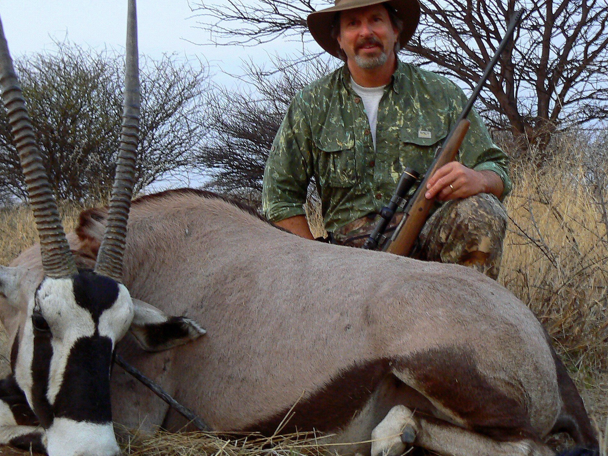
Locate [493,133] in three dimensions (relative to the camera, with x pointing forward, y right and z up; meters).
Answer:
(10.61, 2.64, 1.31)

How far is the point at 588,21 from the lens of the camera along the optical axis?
32.7ft

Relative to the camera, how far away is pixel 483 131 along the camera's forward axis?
469 centimetres

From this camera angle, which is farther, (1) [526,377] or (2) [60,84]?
(2) [60,84]

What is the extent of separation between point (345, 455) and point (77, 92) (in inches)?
472

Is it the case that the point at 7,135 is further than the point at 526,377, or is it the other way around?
the point at 7,135

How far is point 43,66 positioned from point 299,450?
41.7 ft

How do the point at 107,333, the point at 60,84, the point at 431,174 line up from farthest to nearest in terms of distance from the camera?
the point at 60,84 > the point at 431,174 > the point at 107,333

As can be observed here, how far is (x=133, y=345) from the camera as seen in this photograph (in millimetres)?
3211

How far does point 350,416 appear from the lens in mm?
2968

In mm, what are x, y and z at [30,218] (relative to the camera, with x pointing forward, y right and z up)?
(9102, -3248, 109)

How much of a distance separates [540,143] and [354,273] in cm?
701

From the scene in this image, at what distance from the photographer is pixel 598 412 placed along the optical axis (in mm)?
3667

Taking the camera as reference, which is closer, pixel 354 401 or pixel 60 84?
pixel 354 401

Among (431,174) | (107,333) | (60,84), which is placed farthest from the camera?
(60,84)

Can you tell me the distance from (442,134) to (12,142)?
11.2 metres

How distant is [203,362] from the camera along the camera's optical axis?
3172mm

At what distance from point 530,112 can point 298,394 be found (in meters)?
8.44

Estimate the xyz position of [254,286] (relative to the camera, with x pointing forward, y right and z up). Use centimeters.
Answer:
(323, -21, -24)

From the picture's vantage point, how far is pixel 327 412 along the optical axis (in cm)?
297

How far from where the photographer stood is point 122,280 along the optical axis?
10.3 ft

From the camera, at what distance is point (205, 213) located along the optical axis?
3604 millimetres

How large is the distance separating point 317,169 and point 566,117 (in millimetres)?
6396
